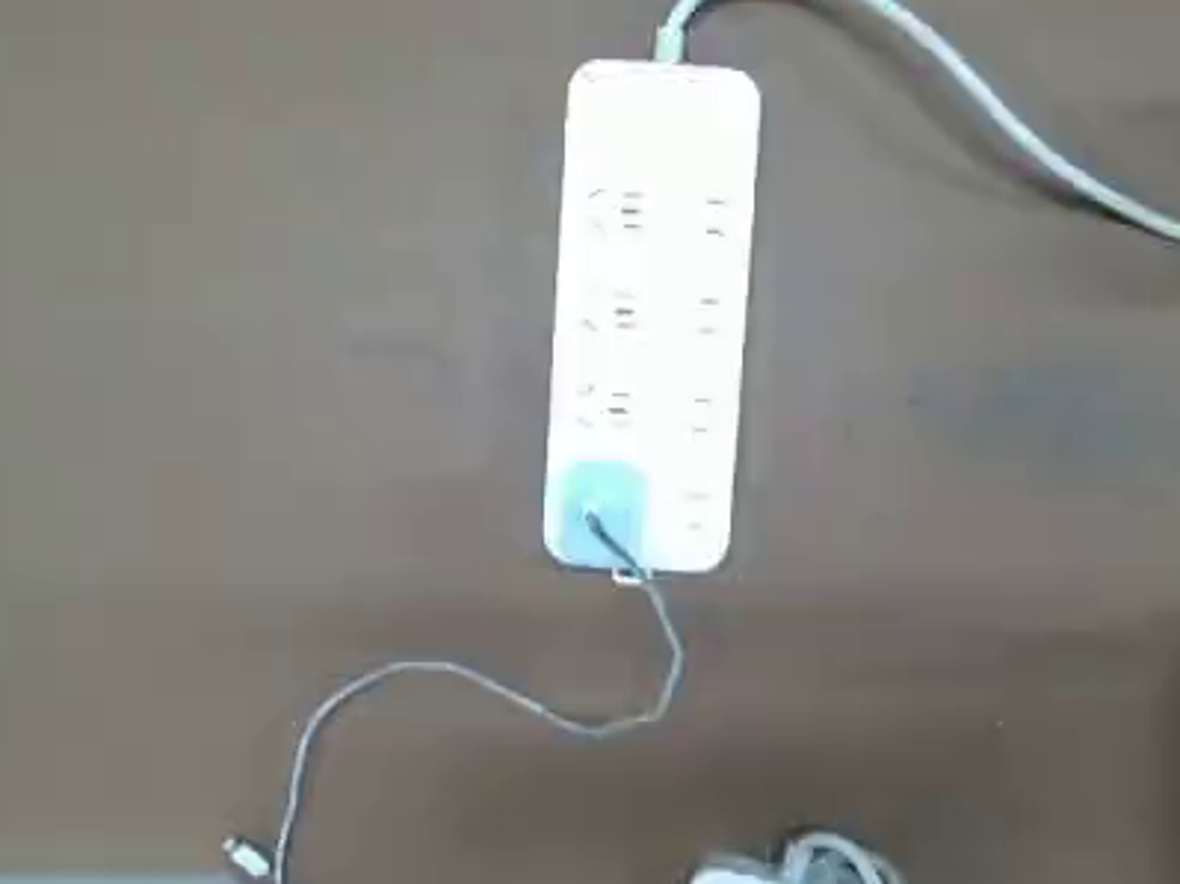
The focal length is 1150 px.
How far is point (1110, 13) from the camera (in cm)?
49.6
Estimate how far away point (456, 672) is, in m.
0.53
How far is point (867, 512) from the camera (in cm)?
52.0
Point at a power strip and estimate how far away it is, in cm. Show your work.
Pixel: (660, 134)
Opposite edges: (637, 558), (666, 65)
Apparent size = sqrt((666 - 637)^2 + (558 - 65)^2) = 494 px
Real size ≈ 20.8 cm
Distance from the camera = focal length * real size / apparent size = 1150 * 20.8 / 494 = 48.4 cm
